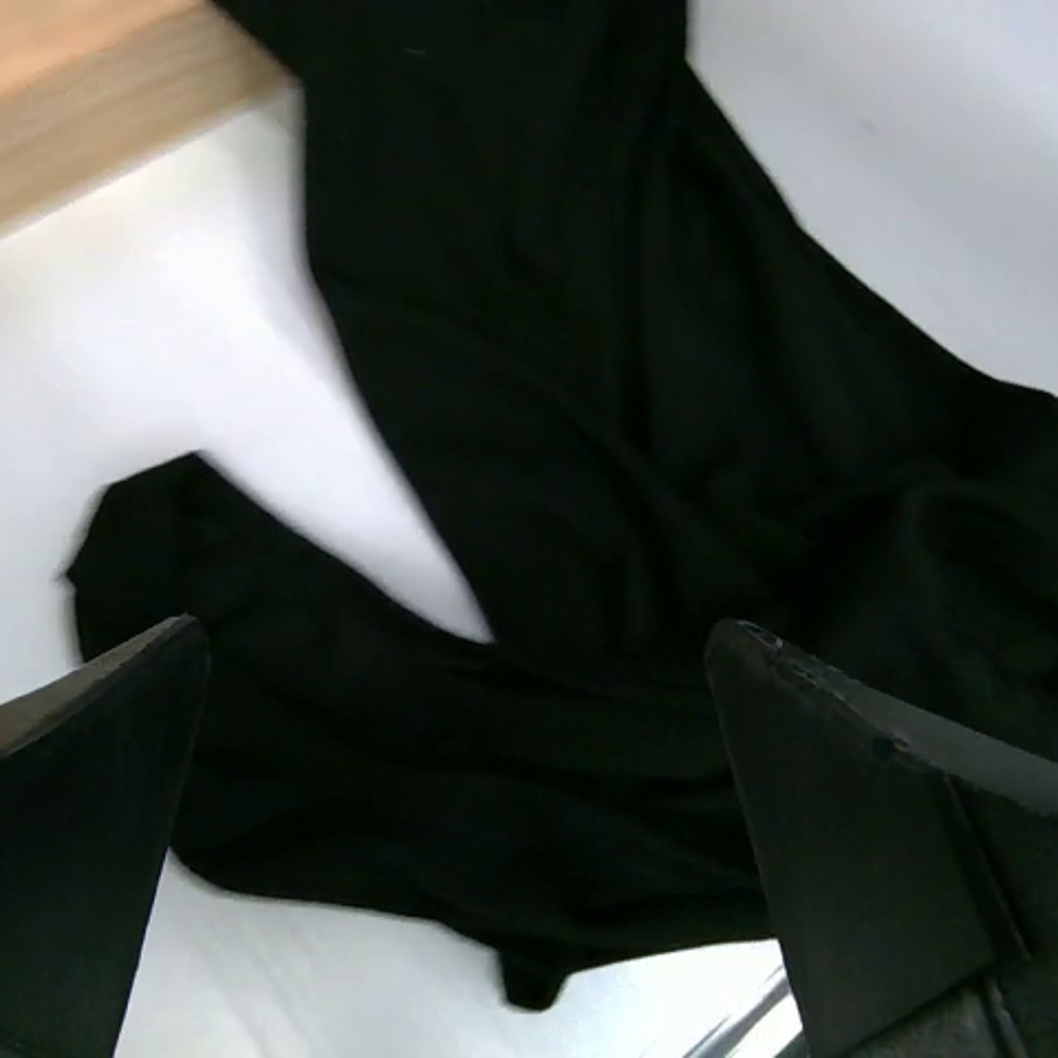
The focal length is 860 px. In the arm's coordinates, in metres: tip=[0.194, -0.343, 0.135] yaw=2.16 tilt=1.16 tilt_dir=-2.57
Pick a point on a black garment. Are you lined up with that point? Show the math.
Black garment: at (660, 424)
Going straight down, the gripper lands at: (452, 709)
Offset right in the image: about 0.066 m
Offset up in the image: about 0.090 m
Image right, in the arm's axes = (cos(yaw), sin(yaw)) = (cos(2.16), sin(2.16)) = (-0.556, 0.831)
Image up, in the arm's axes = (-sin(yaw), cos(yaw)) = (-0.831, -0.556)
Move = offset right * image right + offset up * image up = 0.066 * (-0.556, 0.831) + 0.090 * (-0.831, -0.556) = (-0.111, 0.005) m
New position = tip + move = (0.194, -0.343) + (-0.111, 0.005) = (0.083, -0.338) m
Length of the move = sqrt((-0.111)^2 + 0.005^2) = 0.111 m
Lined up (within 0.02 m)? 0.111 >= 0.02, so no
